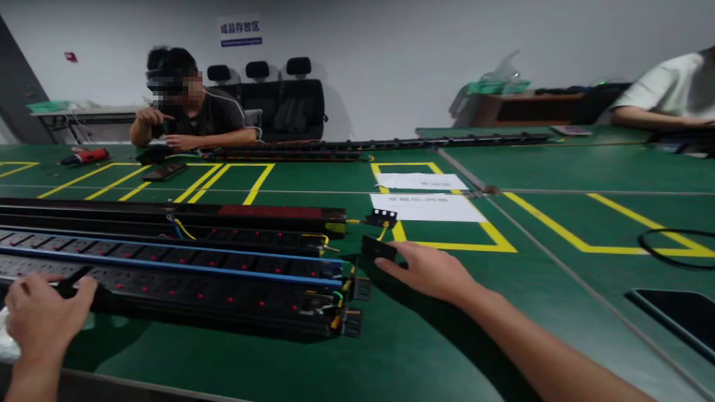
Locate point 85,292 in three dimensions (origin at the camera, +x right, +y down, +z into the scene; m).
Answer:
(-0.359, 0.166, 0.301)

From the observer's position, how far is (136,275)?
359mm

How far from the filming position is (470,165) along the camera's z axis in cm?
106.0

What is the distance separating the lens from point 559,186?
932 mm

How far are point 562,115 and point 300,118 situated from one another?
5.843 feet

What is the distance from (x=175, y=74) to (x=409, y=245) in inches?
44.99

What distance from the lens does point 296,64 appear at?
2624mm

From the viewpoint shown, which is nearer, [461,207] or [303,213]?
[303,213]

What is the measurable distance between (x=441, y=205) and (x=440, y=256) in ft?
1.056

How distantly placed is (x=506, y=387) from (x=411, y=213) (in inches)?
16.45

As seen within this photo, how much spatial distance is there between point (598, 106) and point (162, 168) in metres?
2.445

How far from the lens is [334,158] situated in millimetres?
1039

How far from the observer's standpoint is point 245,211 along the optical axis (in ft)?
1.837

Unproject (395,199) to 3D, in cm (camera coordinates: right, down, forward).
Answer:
(8.2, -0.5, 77.7)

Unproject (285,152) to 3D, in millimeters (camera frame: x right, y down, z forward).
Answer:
(-256, -233, 1028)

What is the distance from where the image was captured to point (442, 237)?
62.4 centimetres

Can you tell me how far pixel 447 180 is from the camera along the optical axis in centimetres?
91.4

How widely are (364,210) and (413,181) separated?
0.863ft

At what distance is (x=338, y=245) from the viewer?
553 millimetres
